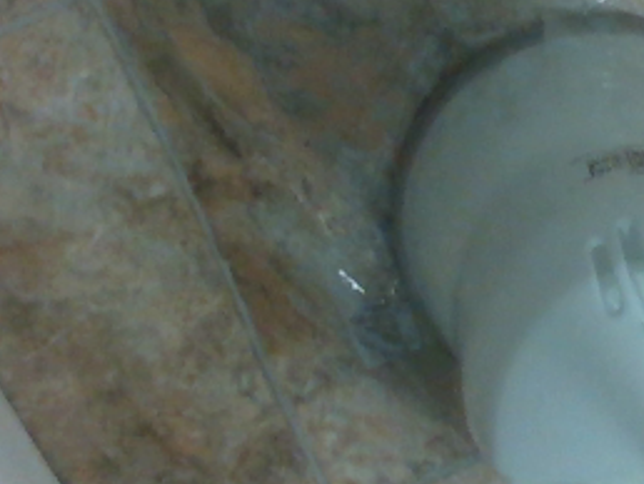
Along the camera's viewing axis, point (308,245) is 503 mm out.
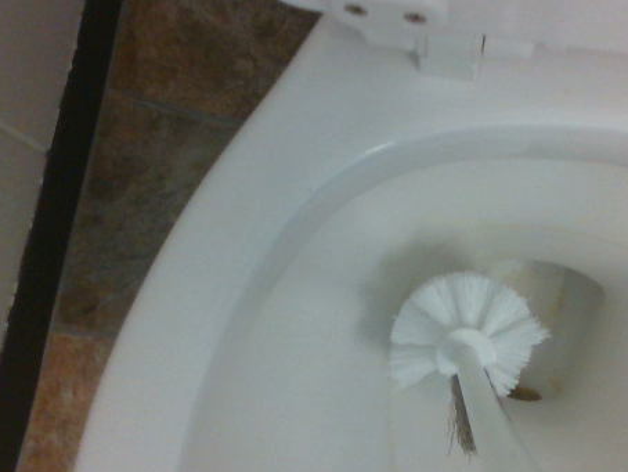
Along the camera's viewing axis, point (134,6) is 732 mm out.
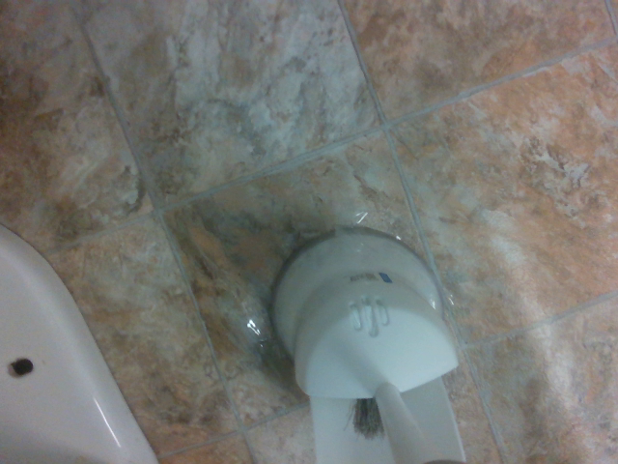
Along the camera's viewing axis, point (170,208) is 468 mm out.
